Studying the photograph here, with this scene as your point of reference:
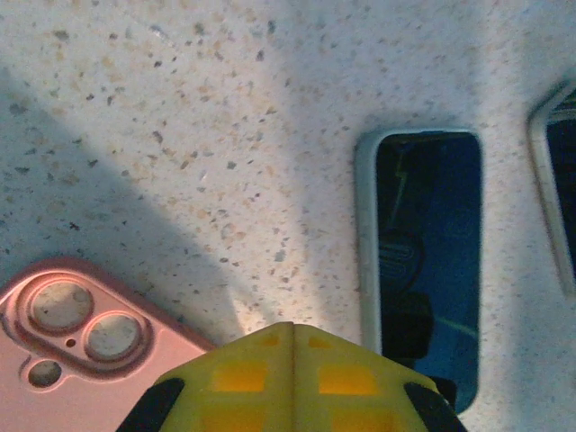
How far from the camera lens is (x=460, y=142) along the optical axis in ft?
0.540

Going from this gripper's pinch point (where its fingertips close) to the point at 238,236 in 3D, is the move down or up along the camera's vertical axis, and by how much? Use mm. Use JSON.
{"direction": "up", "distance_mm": 27}

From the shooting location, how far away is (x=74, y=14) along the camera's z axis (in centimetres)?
9.7

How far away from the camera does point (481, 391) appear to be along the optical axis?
21.0 cm

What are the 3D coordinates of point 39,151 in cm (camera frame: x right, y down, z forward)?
(-6.9, -1.8, 9.6)

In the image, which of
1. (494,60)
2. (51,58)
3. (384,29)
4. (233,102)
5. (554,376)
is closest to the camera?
(51,58)

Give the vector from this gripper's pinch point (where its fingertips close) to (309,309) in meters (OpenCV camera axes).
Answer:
(0.007, 0.004, 0.051)

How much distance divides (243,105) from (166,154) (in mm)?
32

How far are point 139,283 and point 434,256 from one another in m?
0.130

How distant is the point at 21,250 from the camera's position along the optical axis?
0.096 metres

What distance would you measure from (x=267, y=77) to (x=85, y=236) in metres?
0.080

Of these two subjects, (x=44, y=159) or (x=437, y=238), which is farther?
(x=437, y=238)

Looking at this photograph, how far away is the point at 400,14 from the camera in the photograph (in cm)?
15.4

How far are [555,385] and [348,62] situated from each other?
28.1 cm

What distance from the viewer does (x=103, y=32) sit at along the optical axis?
10.1 centimetres

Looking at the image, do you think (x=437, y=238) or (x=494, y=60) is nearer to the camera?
(x=437, y=238)

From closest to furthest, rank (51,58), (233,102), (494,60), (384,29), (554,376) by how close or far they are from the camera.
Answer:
(51,58), (233,102), (384,29), (494,60), (554,376)

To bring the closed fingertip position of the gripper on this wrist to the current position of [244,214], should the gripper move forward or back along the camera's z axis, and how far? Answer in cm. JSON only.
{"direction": "forward", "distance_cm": 3.4}

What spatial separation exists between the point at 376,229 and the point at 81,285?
11.3 cm

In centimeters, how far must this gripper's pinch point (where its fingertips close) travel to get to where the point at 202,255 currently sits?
4.6

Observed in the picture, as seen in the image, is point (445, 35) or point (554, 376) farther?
point (554, 376)

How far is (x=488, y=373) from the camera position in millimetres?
212

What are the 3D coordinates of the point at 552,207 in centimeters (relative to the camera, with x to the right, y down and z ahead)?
(16.8, -0.5, 22.1)

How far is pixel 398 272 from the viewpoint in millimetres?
158

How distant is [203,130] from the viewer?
0.117m

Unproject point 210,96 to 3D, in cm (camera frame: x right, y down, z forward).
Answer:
(-2.6, -4.0, 11.7)

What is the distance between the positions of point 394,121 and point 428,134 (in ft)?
0.053
